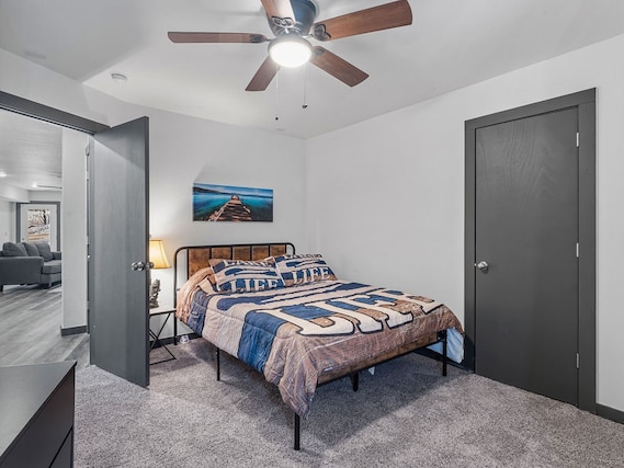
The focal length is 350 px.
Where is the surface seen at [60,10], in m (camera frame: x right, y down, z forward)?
(-1.51, -1.34, 2.03)

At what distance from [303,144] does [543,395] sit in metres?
3.96

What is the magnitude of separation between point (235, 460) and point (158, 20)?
2704 mm

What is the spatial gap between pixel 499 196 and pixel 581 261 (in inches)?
30.6

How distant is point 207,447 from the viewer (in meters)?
2.07

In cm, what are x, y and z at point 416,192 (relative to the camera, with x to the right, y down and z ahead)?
(109, -44, 369)

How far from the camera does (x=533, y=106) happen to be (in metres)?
2.86

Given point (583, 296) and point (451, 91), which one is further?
point (451, 91)

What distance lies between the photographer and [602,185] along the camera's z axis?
99.8 inches

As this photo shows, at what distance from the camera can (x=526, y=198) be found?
9.55 ft

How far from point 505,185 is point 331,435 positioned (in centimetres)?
243

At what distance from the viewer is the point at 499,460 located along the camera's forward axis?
6.61 ft

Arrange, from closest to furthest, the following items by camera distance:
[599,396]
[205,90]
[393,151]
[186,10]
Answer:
1. [186,10]
2. [599,396]
3. [205,90]
4. [393,151]

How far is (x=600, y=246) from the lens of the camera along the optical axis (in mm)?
2543

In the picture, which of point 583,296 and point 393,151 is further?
point 393,151

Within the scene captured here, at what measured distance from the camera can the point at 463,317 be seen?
3.32 m

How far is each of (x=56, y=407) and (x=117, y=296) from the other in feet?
7.13

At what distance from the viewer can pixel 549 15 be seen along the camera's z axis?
221 centimetres

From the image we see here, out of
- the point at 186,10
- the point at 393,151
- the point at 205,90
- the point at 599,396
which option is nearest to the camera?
the point at 186,10

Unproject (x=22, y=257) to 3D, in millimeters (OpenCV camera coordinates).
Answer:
(-6115, 487, 7109)

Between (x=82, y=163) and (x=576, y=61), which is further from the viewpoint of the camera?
(x=82, y=163)

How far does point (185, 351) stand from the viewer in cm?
365

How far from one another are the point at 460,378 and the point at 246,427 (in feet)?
6.33
